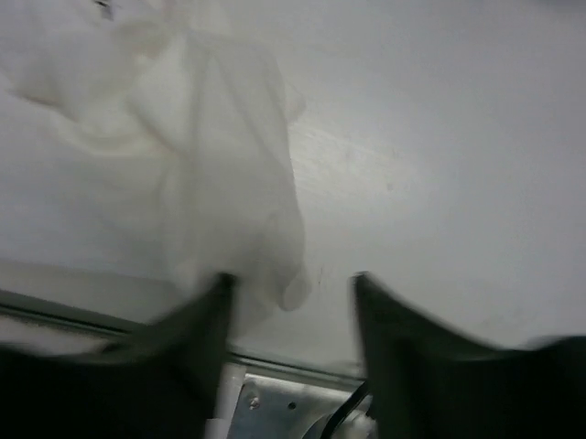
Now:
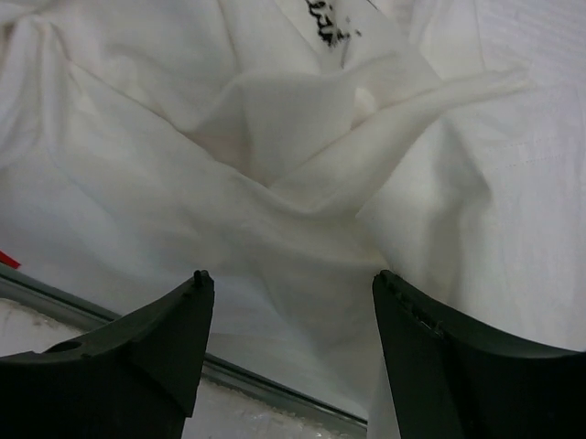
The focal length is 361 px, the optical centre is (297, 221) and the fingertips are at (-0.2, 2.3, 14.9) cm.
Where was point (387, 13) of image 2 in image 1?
[156, 4]
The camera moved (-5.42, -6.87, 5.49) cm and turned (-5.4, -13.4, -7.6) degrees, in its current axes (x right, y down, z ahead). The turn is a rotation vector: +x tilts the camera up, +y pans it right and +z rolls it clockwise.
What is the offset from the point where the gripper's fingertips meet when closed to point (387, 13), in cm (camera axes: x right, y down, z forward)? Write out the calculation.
Same point in image 1: (156, 4)
Lens distortion: small
Corrected for the turn = (156, 4) rotated by (5.4, 13.4, 7.6) degrees = (272, -44)
Parallax in x = 272 - 387 = -115 px
Pixels from centre = 272 - 297 = -25 px
Depth = (focal length * move right - pixels from centre * move ahead) / parallax = (361 * (-5.42) - (-25) * 5.49) / (-115) = (-1956.62 - (-137.25)) / (-115) = -1819.37 / (-115) = 15.8 cm
Right of the camera: about 4.0 cm
Down from the camera: about -9.3 cm
Offset = (right, down, depth) - fingertips = (4.0, -9.3, 15.8) - (-0.2, 2.3, 14.9) = (4.2, -11.6, 0.9) cm
Would closing now pinch that exact spot? no
